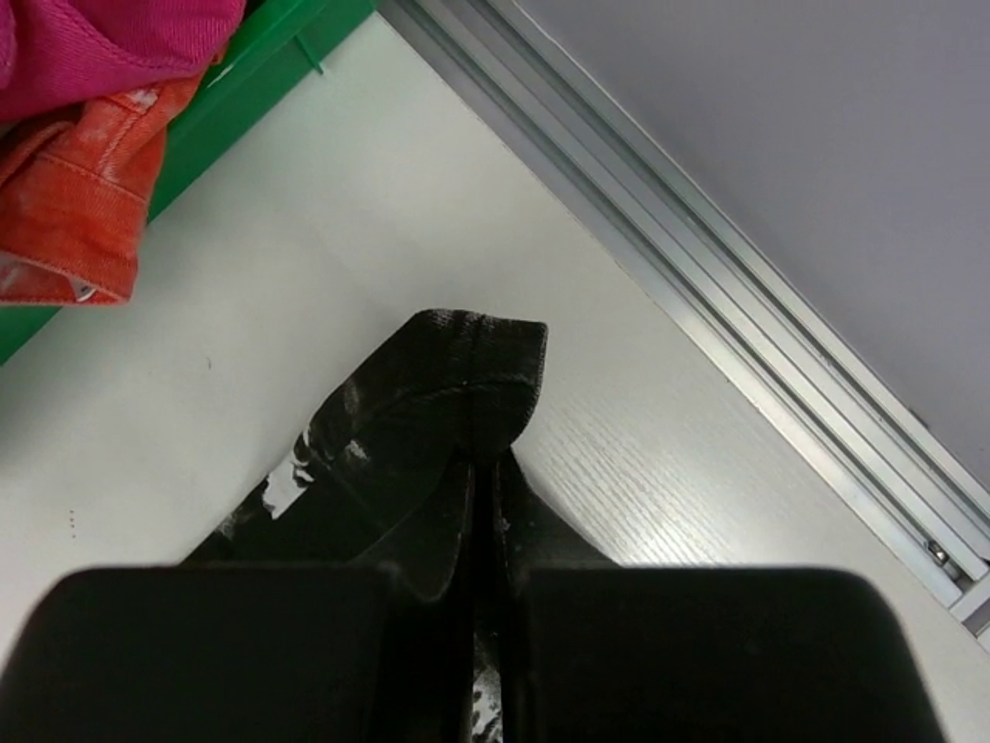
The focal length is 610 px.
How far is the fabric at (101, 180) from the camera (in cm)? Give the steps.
Actual size ≈ 7.2 cm
Endpoints: (101, 98), (101, 302)
Apparent size = 302 - 98 = 204 px
Distance from the camera = focal length * actual size / apparent size = 610 * 7.2 / 204 = 21.5 cm
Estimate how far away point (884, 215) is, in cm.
24.1
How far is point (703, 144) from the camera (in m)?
0.298
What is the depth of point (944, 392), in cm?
29.2
